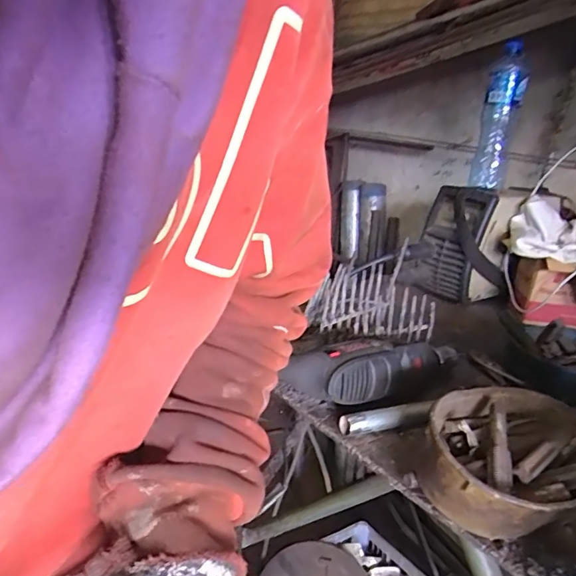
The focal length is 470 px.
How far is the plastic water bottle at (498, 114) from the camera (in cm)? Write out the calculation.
Endpoints: (517, 38), (487, 189)
Physical size ≈ 30.9 cm
Size in pixels = √((517 − 487)² + (189 − 38)²) = 154 px
Depth = focal length × physical size ÷ size in pixels = 470 × 30.9 ÷ 154 = 94.3 cm
